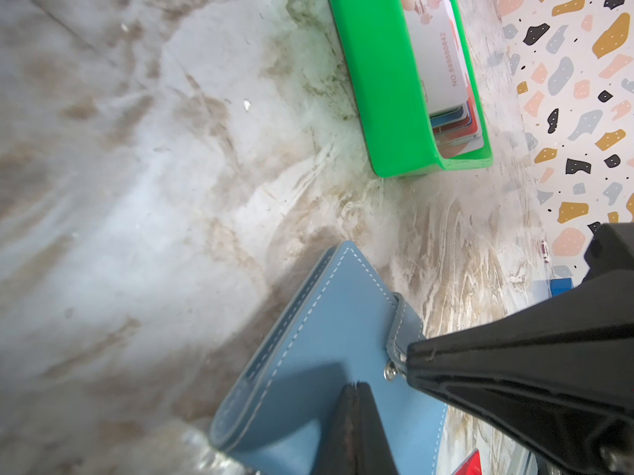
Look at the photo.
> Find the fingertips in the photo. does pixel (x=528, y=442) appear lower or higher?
Lower
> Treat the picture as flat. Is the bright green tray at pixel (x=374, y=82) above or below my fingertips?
Above
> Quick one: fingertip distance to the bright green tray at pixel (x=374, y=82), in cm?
13.3
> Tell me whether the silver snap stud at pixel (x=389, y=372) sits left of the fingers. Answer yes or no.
No
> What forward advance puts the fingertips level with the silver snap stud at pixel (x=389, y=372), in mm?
10
